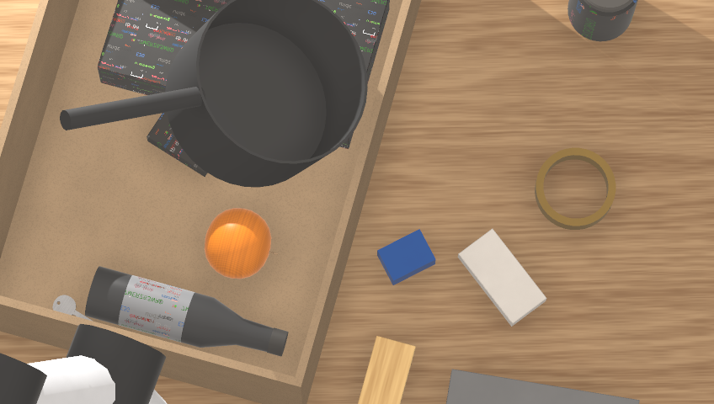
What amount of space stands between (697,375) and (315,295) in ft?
1.49

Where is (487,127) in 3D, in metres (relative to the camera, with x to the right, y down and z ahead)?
(0.153, -0.088, 3.902)

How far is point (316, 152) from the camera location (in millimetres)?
3718

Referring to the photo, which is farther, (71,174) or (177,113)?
(71,174)

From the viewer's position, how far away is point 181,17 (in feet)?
12.41

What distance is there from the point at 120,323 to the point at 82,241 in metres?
0.12

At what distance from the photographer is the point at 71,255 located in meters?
3.87

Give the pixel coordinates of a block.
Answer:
[406, 257]

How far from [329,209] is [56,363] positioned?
53.9 centimetres

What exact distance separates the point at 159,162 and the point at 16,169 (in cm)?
18.1

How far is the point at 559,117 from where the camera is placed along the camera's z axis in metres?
3.90

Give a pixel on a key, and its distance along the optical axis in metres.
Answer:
(67, 306), 3.851 metres

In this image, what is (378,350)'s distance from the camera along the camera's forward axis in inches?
150.26

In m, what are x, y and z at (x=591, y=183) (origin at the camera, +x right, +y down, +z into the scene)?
(0.275, -0.021, 3.888)

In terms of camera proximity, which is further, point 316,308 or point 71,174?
point 71,174

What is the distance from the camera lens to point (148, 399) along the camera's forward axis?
352.7 cm

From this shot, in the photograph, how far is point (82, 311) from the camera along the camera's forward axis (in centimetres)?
385.2

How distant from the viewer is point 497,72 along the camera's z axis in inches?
154.14
